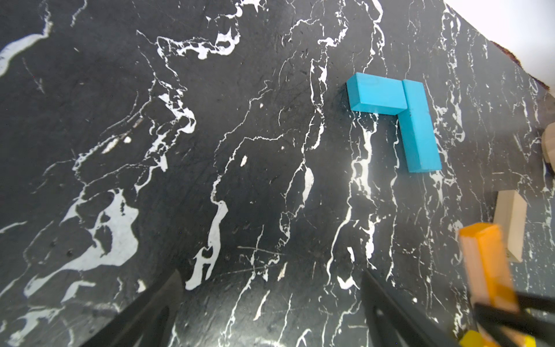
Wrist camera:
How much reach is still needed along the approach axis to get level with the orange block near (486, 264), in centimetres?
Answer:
about 3.4 centimetres
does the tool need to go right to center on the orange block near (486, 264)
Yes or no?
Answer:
yes
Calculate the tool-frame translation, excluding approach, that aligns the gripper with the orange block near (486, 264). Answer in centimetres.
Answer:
right: 15.6 centimetres / down: 3.3 centimetres
